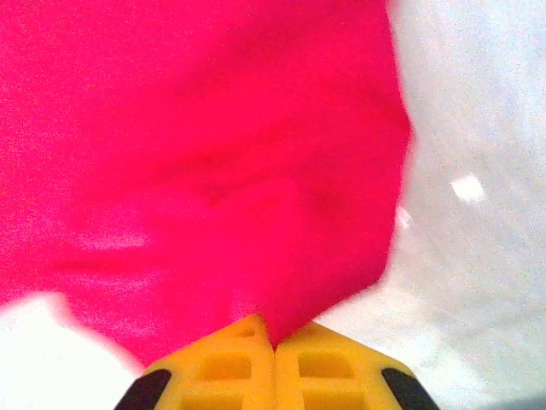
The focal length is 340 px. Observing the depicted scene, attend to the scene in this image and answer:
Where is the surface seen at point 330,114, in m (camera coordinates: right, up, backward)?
(0.024, 0.036, -0.131)

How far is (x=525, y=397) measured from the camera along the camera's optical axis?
162 mm

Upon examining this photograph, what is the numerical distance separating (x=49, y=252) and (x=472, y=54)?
21.2cm

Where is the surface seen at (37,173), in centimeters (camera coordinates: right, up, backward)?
(-11.4, 1.6, -16.3)

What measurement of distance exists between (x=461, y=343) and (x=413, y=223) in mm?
68

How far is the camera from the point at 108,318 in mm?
183

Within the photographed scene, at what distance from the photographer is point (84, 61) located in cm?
14.0

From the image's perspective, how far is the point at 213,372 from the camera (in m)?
0.072

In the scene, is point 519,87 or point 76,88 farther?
point 76,88

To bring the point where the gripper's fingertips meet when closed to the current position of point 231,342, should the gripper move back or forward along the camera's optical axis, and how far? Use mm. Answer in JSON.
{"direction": "back", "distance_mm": 19}

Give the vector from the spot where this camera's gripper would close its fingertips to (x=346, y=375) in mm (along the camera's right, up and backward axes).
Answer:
(14, 1, 25)

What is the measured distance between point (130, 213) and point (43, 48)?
78 millimetres

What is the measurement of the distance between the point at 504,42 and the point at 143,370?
9.03 inches

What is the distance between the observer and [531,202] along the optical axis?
130mm

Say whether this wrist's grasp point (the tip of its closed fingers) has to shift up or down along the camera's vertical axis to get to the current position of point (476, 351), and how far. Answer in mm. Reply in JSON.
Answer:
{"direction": "down", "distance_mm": 34}

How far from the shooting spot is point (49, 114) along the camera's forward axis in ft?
0.497

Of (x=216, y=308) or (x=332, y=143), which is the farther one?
(x=216, y=308)

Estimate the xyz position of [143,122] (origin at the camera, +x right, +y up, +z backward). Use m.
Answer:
(-0.054, 0.036, -0.145)

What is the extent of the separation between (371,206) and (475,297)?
0.066m

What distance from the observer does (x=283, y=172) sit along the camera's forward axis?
0.462ft

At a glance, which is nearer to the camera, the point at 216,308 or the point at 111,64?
the point at 111,64

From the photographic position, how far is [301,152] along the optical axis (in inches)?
5.40

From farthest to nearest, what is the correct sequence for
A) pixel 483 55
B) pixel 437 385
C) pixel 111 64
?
pixel 437 385 → pixel 111 64 → pixel 483 55

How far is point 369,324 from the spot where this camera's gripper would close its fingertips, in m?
0.086

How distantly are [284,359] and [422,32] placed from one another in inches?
4.52

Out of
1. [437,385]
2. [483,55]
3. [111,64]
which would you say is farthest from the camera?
[437,385]

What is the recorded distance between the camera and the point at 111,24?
0.132 metres
